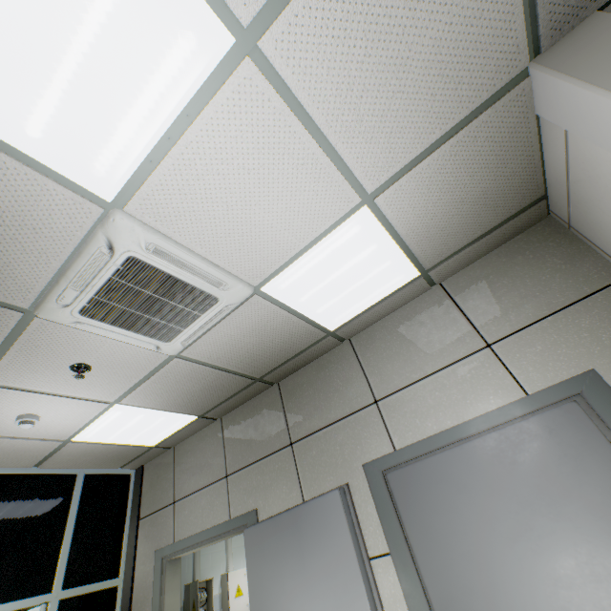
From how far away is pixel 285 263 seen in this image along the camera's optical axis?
2148mm

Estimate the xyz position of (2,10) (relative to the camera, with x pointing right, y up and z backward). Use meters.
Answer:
(-0.99, 0.96, -1.00)

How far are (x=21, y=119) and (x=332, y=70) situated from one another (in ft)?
4.22

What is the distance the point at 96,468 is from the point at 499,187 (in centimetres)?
557

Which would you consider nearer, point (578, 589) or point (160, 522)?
point (578, 589)

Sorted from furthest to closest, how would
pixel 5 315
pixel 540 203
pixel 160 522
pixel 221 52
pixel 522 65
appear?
pixel 160 522 > pixel 540 203 > pixel 5 315 > pixel 522 65 > pixel 221 52

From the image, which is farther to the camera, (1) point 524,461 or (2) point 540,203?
(2) point 540,203

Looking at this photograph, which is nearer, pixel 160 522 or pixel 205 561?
pixel 160 522

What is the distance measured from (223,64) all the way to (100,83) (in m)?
0.48

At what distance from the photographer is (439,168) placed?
1.83 meters

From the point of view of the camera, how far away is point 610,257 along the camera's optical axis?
2.00 meters

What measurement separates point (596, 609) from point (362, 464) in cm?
142

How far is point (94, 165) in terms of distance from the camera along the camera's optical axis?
140 centimetres

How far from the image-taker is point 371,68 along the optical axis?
53.5 inches

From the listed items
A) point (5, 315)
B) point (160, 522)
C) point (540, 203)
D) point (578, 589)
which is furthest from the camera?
point (160, 522)

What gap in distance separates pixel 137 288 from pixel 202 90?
1.20 metres

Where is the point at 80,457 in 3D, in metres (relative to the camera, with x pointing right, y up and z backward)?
(-2.80, -1.90, -3.80)

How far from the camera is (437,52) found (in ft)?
4.49

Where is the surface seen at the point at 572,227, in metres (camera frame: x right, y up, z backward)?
(1.93, 0.56, -2.21)

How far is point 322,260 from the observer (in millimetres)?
2182

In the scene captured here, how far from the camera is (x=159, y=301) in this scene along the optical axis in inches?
80.5

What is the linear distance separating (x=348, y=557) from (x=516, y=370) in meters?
1.71

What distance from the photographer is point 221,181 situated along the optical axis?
1.59 metres
